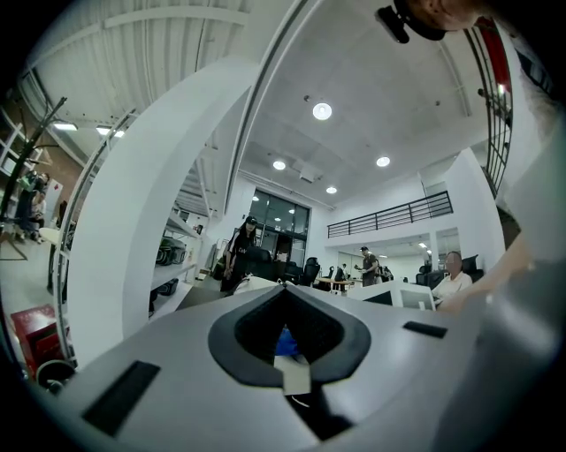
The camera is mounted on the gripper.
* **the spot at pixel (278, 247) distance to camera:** 21.5 ft.
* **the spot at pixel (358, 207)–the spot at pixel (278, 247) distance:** 15.1 ft.
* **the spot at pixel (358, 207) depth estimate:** 20.8 ft.
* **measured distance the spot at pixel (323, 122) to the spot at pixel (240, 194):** 15.1 ft.
